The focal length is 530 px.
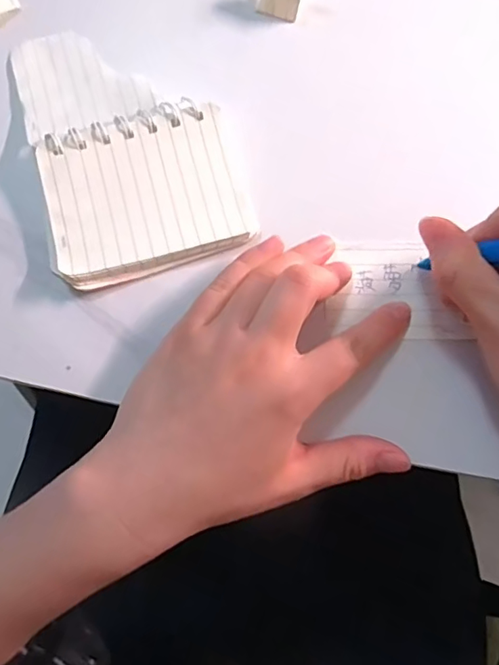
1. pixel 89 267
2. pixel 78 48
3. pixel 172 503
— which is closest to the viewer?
pixel 172 503

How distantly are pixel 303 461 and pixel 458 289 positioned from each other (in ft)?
0.332

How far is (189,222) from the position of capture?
10.47 inches

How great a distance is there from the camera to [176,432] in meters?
0.224

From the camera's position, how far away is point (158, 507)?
0.725 ft

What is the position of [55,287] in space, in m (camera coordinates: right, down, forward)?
(-0.099, -0.023, 0.264)

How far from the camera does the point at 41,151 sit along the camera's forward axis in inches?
10.58

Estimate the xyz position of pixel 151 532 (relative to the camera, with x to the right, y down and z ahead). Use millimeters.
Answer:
(-41, 83, 223)

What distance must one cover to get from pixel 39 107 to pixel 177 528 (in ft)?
0.755

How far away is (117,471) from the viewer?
224mm

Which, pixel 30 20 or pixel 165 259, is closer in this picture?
pixel 165 259

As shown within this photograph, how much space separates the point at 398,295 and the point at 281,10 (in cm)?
17.7

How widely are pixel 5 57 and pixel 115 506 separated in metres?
0.256

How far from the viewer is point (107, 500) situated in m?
0.221

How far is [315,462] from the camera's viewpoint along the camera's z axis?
24.3cm

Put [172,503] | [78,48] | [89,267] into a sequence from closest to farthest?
[172,503]
[89,267]
[78,48]

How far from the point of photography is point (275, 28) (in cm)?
30.0

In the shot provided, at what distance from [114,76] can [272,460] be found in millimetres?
226

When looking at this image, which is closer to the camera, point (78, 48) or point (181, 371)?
point (181, 371)

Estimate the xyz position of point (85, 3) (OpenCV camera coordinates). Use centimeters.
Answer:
(-9.8, -19.7, 30.2)

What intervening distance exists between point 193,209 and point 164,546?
15.8 centimetres

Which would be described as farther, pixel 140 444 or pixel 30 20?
pixel 30 20

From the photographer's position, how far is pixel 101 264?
0.260m
